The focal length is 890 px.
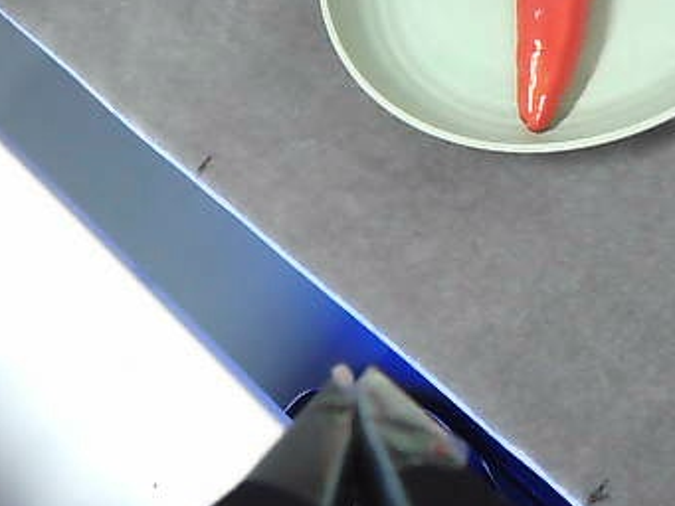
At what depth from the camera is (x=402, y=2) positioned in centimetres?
39.1

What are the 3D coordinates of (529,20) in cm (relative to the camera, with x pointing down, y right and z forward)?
(-9.0, 7.4, 34.0)

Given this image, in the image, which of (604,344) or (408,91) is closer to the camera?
(604,344)

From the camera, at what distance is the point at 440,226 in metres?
0.357

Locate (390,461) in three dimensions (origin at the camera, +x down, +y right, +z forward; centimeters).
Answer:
(2.4, 0.6, 10.2)

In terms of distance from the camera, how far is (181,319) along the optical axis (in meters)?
0.388

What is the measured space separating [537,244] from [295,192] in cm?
10.7

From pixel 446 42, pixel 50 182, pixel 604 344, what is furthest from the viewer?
pixel 50 182

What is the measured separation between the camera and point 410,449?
0.105m

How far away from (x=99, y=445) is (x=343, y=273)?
12.6cm

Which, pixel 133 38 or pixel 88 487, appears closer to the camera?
pixel 88 487

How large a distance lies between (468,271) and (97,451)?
0.567 feet

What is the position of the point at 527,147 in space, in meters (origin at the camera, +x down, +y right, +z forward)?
(-0.040, 0.071, 0.332)

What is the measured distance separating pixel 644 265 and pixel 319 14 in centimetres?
18.5

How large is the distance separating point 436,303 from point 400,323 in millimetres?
16

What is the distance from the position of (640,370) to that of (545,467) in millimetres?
48

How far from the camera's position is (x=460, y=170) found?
14.21 inches

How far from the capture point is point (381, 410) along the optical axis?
0.384ft

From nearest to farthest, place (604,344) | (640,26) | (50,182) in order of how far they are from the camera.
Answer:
(604,344)
(640,26)
(50,182)

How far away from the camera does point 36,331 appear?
0.409 meters

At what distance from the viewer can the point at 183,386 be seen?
0.377 metres

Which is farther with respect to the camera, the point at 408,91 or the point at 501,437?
the point at 408,91

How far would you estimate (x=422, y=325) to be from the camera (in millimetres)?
348
